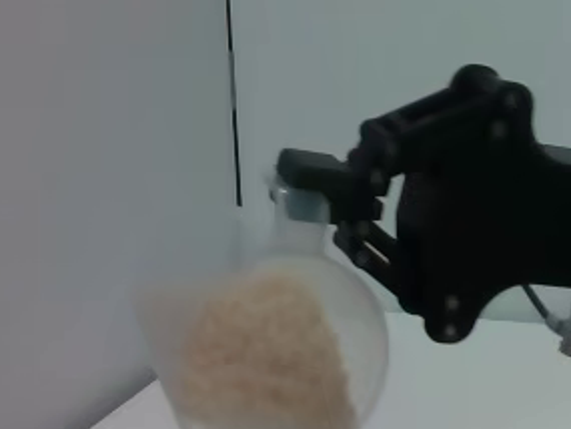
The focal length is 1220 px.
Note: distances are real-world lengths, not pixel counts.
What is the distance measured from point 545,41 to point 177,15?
26.1 centimetres

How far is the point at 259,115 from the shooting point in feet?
3.083

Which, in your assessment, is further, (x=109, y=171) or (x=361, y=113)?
(x=361, y=113)

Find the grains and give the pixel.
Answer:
(269, 355)

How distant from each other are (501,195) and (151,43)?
0.464 metres

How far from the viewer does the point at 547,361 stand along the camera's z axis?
0.826 meters

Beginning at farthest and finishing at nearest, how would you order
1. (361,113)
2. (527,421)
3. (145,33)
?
(361,113)
(145,33)
(527,421)

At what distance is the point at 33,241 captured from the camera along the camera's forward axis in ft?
2.358

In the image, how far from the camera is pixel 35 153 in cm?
71.3

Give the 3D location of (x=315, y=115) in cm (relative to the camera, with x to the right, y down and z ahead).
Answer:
(2.3, -7.6, 92.6)

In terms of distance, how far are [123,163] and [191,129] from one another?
96mm

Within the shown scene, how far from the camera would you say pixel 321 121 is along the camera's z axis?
925mm

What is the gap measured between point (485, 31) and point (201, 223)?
25.1 centimetres

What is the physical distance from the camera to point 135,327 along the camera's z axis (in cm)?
82.6

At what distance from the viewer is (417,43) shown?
0.884m

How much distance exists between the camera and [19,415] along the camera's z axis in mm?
716

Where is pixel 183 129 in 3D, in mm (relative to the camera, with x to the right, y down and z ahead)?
(-72, -61, 871)

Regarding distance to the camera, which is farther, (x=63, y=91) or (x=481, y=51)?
(x=481, y=51)
